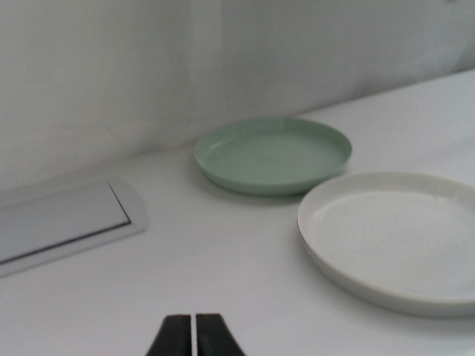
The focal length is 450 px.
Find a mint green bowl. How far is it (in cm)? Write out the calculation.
Pixel: (269, 157)
Endpoints: (195, 156), (349, 156)
Apparent size = 349 - 195 = 154 px
True size ≈ 17.4 cm
Depth = focal length · true size / apparent size = 450 · 17.4 / 154 = 50.8 cm
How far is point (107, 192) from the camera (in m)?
0.49
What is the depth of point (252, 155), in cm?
53.0
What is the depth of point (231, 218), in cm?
43.0
